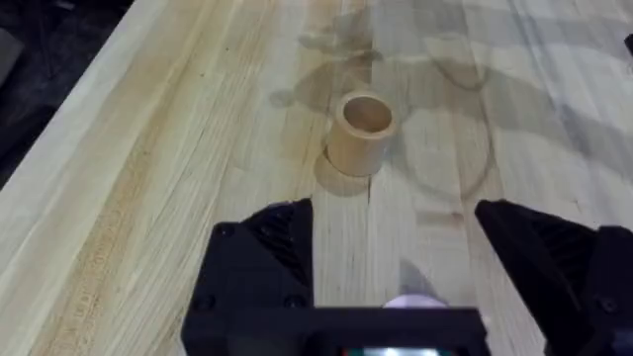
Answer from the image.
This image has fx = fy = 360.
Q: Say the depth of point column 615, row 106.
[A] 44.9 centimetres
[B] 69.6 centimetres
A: [A]
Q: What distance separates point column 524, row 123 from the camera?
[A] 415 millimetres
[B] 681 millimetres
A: [A]
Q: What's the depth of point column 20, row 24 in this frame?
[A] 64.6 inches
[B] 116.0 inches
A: [A]
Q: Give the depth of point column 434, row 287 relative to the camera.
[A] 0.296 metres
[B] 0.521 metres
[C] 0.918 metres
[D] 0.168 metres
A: [A]
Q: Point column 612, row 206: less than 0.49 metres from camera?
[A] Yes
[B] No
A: [A]
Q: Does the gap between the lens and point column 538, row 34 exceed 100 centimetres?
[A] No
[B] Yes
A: [A]
